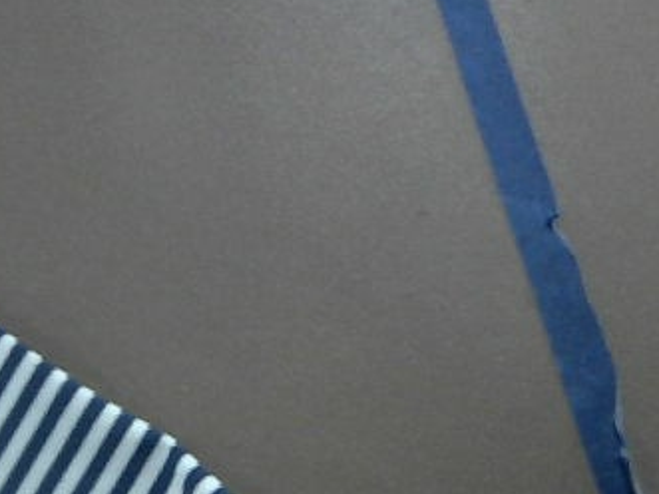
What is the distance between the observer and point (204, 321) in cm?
18.6

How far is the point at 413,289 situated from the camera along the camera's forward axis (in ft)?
0.61

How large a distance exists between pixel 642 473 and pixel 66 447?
0.11 meters

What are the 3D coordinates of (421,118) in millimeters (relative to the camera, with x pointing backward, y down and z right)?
(-193, -27, 19)

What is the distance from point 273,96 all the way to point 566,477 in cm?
9.4

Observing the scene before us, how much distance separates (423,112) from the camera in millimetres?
193

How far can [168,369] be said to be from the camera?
0.605 feet

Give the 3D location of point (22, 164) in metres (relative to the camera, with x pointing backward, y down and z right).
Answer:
(-0.194, -0.018, -0.067)

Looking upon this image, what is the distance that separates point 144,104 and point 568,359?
3.96 inches

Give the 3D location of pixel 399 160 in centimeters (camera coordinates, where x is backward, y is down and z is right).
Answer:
(-19.1, -1.8, 1.4)

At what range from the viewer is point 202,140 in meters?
0.19

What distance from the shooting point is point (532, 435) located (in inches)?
7.08

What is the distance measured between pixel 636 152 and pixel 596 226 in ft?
0.06

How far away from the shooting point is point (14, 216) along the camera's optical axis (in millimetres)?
192

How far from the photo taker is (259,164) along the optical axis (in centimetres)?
19.2

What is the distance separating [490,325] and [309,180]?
0.151ft

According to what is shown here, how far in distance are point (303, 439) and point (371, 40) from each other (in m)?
0.08

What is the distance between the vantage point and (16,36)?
200mm
